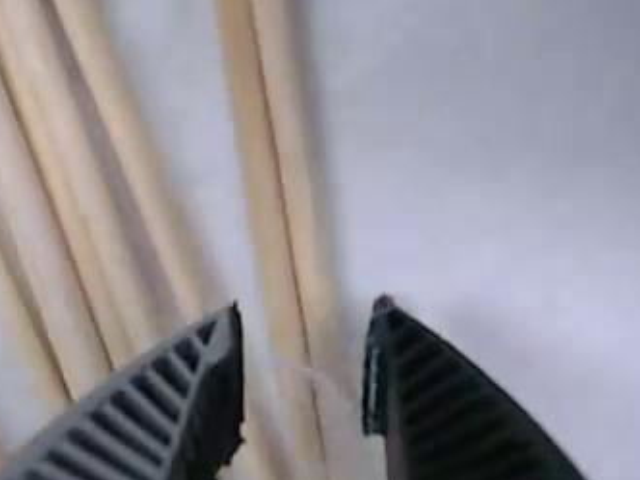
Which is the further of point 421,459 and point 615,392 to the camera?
point 615,392

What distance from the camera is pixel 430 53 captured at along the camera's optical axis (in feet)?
0.445

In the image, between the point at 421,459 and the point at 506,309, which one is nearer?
the point at 421,459

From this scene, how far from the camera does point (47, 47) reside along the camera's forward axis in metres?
0.132

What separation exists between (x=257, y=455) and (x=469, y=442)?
0.068m

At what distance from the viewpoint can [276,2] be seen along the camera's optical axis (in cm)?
12.9

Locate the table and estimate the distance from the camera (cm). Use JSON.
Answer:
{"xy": [602, 10], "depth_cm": 13.2}

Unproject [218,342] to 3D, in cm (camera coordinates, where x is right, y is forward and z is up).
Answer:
(-1.4, 12.5, -1.4)

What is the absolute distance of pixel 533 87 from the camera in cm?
13.8

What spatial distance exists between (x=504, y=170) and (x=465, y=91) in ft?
0.050

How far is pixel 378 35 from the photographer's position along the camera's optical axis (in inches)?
5.29

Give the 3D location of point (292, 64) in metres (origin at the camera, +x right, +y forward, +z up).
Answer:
(-0.004, 0.135, 0.027)

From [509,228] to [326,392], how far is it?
0.145 feet

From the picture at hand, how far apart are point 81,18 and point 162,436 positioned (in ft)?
0.212

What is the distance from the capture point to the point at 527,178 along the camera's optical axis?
0.145 metres

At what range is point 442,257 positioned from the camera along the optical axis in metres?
0.152

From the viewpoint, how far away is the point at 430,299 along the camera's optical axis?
156 mm

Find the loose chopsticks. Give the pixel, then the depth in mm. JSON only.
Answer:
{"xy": [255, 68], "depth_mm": 136}
